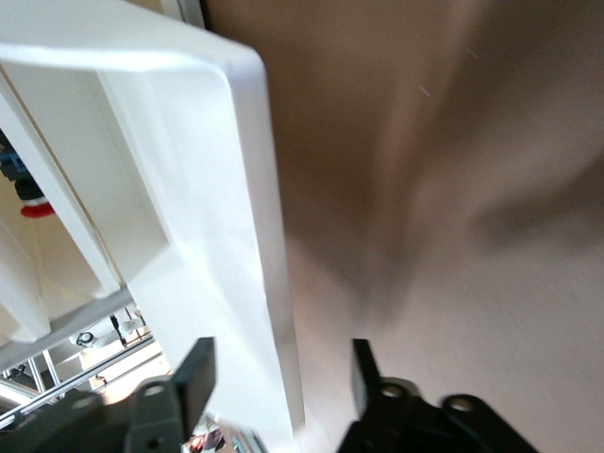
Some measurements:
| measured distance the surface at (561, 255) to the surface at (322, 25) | 0.154 m |
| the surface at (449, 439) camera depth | 0.100 m |
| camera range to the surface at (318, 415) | 0.476 m |
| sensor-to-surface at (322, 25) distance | 0.188 m |
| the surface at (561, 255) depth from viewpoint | 0.134 m |
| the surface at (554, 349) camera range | 0.152 m |
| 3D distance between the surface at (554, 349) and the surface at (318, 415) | 0.387 m |
